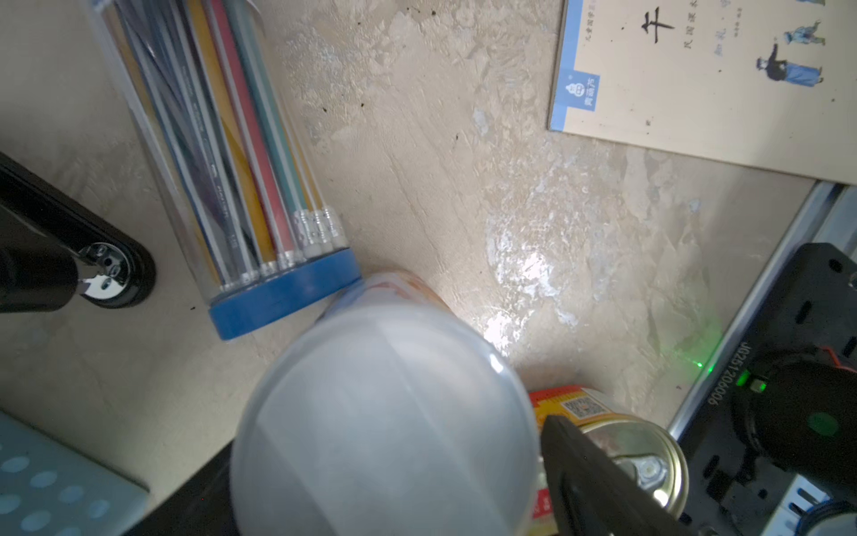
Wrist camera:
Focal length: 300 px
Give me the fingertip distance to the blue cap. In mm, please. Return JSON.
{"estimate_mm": 65}
